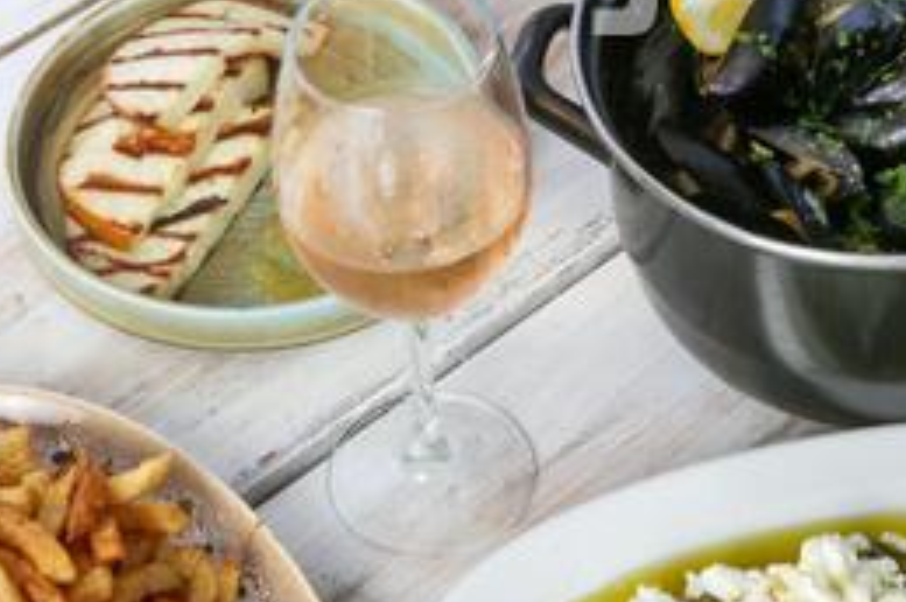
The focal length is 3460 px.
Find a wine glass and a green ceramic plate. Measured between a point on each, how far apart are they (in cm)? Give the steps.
Wine glass: at (411, 243), depth ≈ 122.3 cm
Green ceramic plate: at (253, 246), depth ≈ 137.6 cm
Gap in the image plane ≈ 6.6 cm
Depth gap = 137.6 - 122.3 = 15.3 cm
Distance = √(gap in the image plane² + depth gap²) = √(6.6² + 15.3²) = 16.7 cm
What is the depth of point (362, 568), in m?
1.272
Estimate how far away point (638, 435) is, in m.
1.309
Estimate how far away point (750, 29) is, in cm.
128.3
